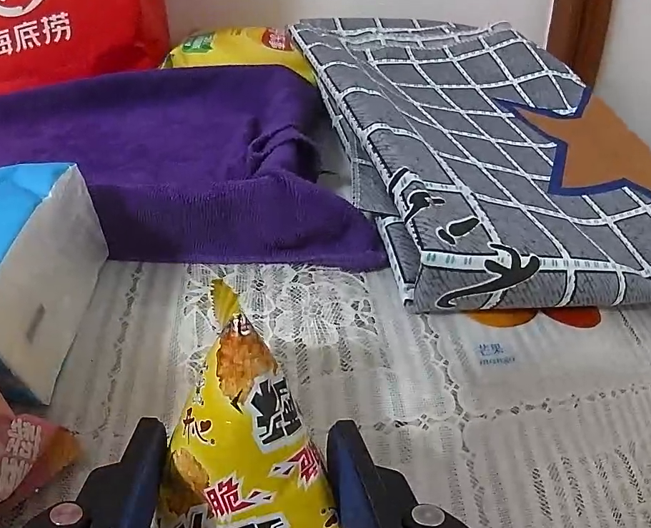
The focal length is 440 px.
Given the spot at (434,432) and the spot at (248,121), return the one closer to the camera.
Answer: spot at (434,432)
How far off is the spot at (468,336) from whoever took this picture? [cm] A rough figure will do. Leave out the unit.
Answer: 17
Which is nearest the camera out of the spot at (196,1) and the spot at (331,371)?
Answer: spot at (331,371)
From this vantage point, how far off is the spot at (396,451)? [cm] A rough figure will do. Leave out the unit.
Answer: 13
